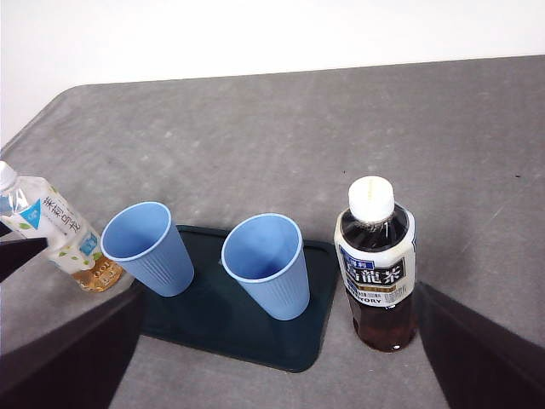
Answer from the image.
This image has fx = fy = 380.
Input: Could you estimate how far the spot at pixel (x=3, y=256) is from the camera?
Output: 36.3 cm
Input: How far is the spot at pixel (x=129, y=249) located from the spot at pixel (x=3, y=256)?
Output: 12.6 cm
Input: Tell me the distance between the camera and the spot at pixel (x=129, y=249).
Output: 46.0 cm
